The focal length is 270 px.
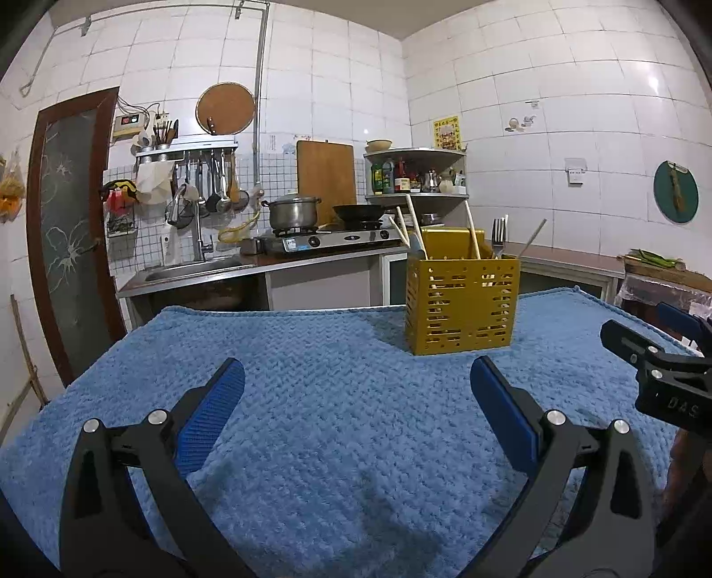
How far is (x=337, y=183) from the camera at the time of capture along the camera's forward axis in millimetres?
1785

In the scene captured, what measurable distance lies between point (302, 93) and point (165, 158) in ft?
3.28

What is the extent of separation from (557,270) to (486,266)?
90.7 cm

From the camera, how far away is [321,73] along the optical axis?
5.091 ft

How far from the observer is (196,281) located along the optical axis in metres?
0.89

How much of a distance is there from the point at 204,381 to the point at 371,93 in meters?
2.27

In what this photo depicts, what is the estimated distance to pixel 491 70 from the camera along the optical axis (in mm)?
1342

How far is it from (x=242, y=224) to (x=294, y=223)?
41.0 cm

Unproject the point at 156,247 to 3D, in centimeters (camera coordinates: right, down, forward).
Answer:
(-109.0, -19.8, 121.2)

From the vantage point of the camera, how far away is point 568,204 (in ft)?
4.04

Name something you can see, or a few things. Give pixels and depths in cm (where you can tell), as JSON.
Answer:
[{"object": "sink", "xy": [191, 267]}, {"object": "pot", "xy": [293, 212], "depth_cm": 126.9}, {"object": "yellow perforated utensil holder", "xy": [461, 305], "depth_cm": 34.0}, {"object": "blue towel", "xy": [311, 378], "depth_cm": 31.0}]

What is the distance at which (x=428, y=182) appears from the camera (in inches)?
69.99

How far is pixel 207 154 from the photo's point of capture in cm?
122.7

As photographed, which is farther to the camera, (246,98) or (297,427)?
(246,98)

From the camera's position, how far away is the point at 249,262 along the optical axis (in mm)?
1159

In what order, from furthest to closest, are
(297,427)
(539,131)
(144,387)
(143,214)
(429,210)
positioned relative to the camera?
(429,210), (539,131), (143,214), (144,387), (297,427)

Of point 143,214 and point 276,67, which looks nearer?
point 143,214

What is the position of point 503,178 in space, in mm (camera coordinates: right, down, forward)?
(1000, -707, 1569)
